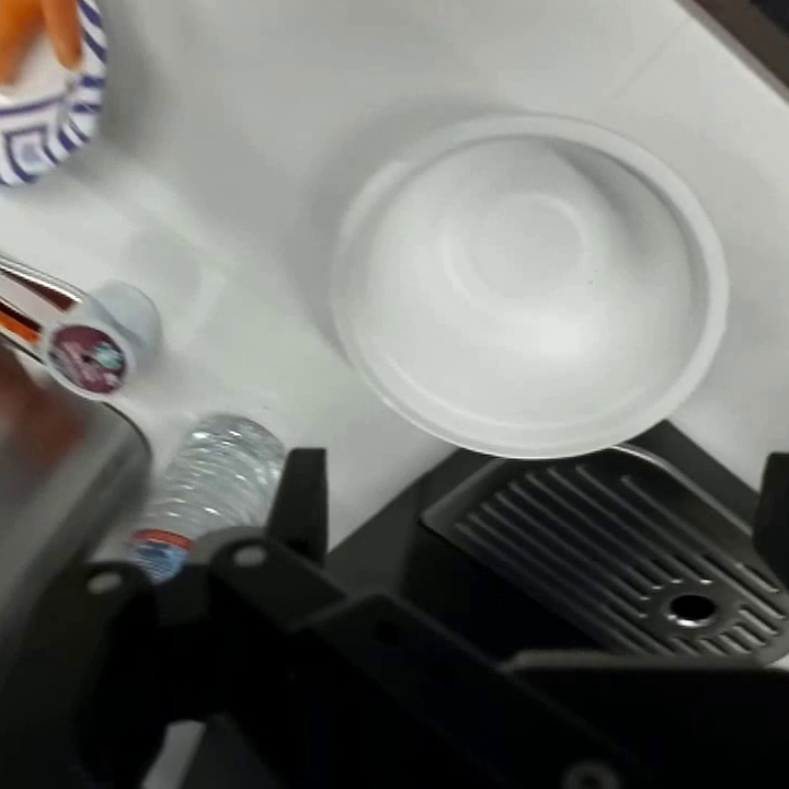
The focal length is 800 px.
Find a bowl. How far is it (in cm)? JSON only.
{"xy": [530, 283], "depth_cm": 36.7}
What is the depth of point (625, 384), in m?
0.353
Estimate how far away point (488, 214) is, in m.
0.351
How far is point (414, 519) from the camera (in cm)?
42.5
